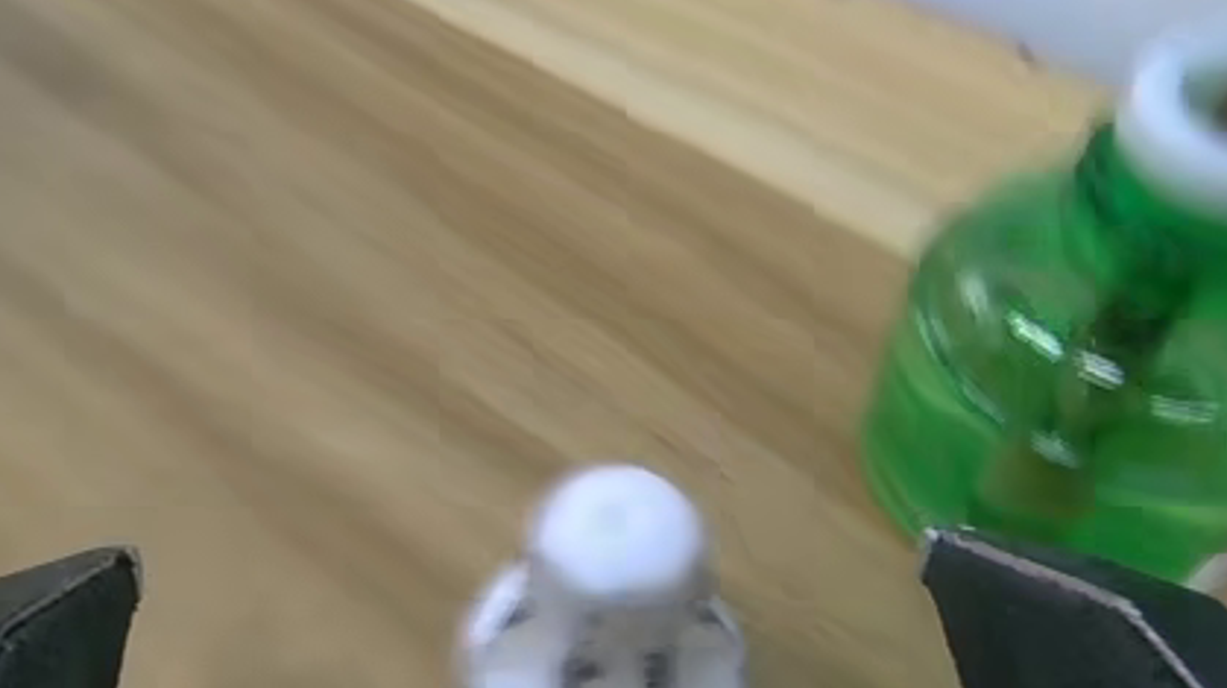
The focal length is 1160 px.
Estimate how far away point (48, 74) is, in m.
0.193
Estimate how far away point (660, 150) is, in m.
0.181
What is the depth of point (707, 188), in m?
0.175
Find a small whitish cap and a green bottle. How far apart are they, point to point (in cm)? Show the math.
Small whitish cap: at (619, 534), depth ≈ 9.6 cm
Green bottle: at (1131, 358), depth ≈ 11.0 cm
Difference across the image ≈ 5.4 cm
Depth difference = 11.0 - 9.6 = 1.4 cm
Straight-line distance = √(difference across the image² + depth difference²) = √(5.4² + 1.4²) = 5.6 cm
